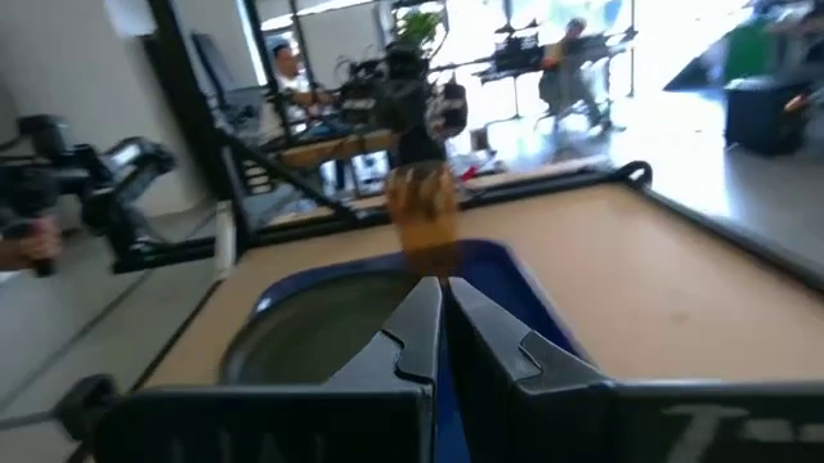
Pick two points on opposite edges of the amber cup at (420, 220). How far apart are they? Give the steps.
Real size ≈ 7.4 cm
Opposite edges: (396, 224), (455, 216)
Apparent size = sqrt((455 - 396)^2 + (224 - 216)^2) = 60 px
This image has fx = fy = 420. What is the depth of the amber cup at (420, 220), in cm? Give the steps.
Distance from the camera = focal length * real size / apparent size = 420 * 7.4 / 60 = 51.8 cm
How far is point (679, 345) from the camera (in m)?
0.390
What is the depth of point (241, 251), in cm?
81.9
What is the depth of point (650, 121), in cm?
453.5
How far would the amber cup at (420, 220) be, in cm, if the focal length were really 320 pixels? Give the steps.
Distance from the camera = focal length * real size / apparent size = 320 * 7.4 / 60 = 39.5 cm
